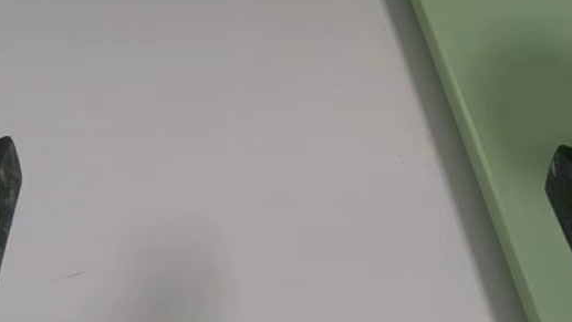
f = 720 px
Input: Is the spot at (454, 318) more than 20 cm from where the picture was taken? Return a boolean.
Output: true
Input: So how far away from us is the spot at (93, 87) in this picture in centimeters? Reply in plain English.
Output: 27.2 cm or so.
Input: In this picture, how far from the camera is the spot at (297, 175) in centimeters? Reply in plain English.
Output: The spot at (297, 175) sits about 26.5 cm away.
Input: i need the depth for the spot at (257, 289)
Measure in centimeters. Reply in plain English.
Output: It's roughly 24.2 cm from the lens.
